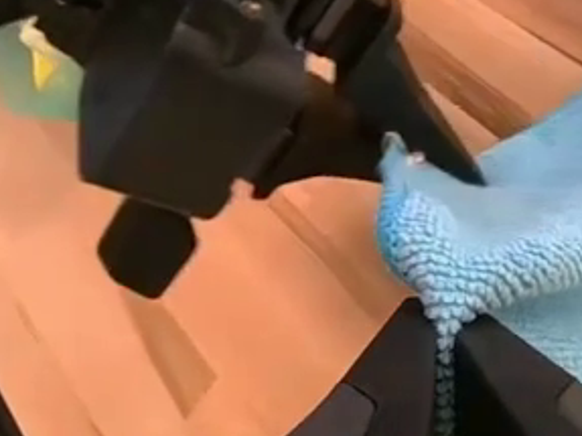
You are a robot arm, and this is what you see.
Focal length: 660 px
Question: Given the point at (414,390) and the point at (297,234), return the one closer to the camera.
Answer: point at (414,390)

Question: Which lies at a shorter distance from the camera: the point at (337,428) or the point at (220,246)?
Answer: point at (337,428)

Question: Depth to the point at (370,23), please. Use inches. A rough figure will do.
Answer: 8

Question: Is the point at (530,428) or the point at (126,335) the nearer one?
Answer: point at (530,428)

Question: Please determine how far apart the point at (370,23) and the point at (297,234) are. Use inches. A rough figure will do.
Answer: 6

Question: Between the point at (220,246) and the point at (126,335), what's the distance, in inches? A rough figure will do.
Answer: 3

